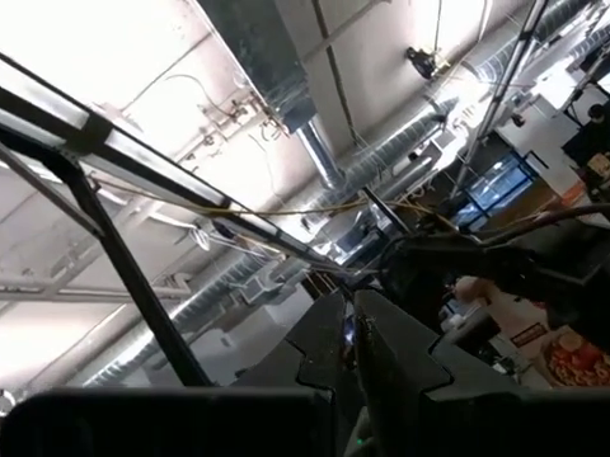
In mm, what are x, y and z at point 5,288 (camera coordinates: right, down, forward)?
(-2213, 448, 3043)

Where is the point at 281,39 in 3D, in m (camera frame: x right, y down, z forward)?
(-0.143, -1.157, 2.519)

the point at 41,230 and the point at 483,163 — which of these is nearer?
the point at 41,230

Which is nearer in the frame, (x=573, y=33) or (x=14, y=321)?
(x=14, y=321)

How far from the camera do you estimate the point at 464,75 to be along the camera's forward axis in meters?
4.85

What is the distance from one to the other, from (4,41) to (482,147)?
528.9 cm

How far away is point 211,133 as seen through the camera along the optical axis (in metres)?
3.28

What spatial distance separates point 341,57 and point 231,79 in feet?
3.84

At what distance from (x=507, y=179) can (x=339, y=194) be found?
7.259 feet

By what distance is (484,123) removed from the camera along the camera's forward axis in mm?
5235

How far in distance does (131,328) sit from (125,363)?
42.2cm

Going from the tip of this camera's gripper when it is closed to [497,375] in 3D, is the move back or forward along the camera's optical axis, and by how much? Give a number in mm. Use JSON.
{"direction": "back", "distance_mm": 49}

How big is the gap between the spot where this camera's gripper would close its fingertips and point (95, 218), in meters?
0.88

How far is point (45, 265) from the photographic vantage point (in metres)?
3.31

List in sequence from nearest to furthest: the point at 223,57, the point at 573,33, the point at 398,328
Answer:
the point at 398,328, the point at 223,57, the point at 573,33

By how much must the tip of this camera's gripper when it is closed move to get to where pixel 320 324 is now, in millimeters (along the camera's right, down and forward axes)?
(-9, 0, -28)

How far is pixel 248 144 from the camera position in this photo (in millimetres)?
3683

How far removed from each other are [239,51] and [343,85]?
1863 millimetres

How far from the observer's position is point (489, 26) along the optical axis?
4.66 metres

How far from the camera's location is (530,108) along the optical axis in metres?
5.40

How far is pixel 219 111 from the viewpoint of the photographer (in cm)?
319.7

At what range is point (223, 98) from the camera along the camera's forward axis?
312.2cm

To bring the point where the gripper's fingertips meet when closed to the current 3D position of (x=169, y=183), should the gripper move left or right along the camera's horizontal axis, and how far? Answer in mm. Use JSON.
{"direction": "left", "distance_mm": 709}

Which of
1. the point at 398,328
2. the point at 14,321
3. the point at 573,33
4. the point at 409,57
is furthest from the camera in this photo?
the point at 573,33

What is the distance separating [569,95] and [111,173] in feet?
18.56

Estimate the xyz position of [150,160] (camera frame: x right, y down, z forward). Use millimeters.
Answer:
(-720, -317, 1927)
